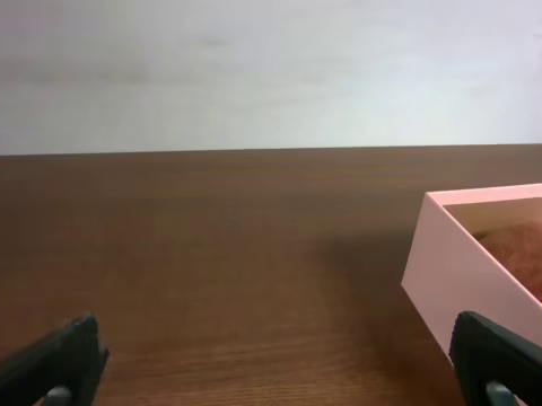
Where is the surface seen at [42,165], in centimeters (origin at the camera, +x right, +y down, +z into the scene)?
(-35.4, -5.9, 57.4)

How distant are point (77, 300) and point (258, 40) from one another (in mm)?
414

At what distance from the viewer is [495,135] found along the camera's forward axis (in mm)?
633

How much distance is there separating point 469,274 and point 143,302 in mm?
267

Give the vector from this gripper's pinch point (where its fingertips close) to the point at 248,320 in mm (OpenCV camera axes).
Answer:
(-20, 66, 217)

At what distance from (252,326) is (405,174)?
0.35m

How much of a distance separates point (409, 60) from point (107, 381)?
0.57 metres

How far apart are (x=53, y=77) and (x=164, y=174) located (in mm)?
217

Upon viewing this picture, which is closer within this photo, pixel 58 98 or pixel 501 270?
pixel 501 270

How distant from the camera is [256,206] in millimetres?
467

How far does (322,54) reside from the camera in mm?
550

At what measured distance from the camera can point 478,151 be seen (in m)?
0.61

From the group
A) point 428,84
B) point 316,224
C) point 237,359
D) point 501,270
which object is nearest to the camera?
point 501,270

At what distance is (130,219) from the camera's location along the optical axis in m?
0.45

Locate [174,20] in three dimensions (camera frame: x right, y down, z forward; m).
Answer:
(-0.135, -0.256, 0.517)

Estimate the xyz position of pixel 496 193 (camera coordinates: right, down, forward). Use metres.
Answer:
(0.192, -0.008, 0.305)

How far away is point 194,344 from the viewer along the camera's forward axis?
291 mm

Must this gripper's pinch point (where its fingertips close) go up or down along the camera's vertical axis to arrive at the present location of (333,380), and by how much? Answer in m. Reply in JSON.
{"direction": "down", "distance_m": 0.095}

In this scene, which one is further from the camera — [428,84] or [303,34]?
[428,84]

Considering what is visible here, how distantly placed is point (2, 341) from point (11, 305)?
4.2 centimetres

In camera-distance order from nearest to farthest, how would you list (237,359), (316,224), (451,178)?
1. (237,359)
2. (316,224)
3. (451,178)

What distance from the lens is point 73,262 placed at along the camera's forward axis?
379 mm

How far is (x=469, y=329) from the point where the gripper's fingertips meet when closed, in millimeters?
47

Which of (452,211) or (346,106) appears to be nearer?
(452,211)

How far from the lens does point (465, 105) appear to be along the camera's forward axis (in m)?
0.60

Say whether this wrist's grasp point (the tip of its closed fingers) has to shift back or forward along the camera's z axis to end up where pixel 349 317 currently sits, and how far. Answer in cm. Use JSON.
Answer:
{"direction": "forward", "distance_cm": 21.8}

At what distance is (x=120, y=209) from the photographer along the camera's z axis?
464 mm
